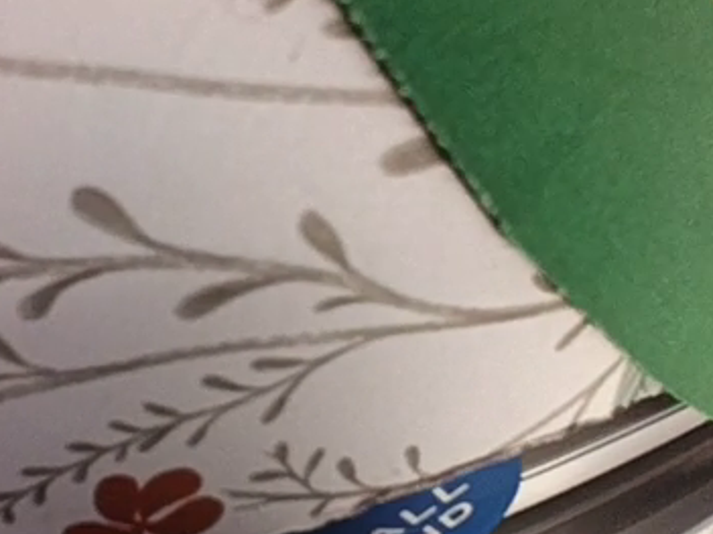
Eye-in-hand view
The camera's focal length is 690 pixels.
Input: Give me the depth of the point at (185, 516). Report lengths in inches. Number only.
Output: 2.6
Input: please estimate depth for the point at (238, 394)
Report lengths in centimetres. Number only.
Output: 6.2
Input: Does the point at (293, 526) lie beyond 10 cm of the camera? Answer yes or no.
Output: no
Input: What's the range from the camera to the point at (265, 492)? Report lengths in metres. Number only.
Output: 0.069
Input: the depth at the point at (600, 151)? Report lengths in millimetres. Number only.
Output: 66
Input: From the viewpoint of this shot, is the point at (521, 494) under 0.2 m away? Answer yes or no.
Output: yes
